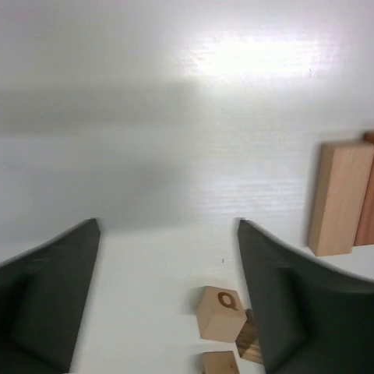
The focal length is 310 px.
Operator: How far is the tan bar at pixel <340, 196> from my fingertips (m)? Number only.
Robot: 0.140
